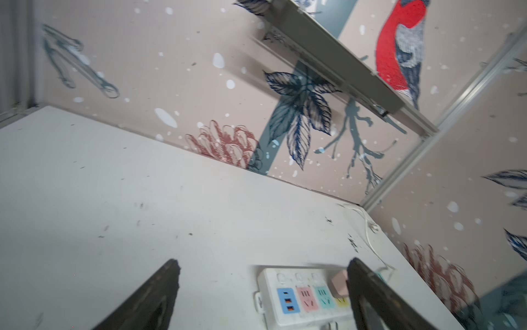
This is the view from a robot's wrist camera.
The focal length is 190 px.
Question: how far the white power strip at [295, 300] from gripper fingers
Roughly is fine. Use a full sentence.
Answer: The distance from the fingertips to the white power strip at [295, 300] is 27 cm.

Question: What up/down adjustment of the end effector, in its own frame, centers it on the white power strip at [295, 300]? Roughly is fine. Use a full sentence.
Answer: The up/down offset of the white power strip at [295, 300] from the tool axis, in the end effector's frame, is 24 cm down.

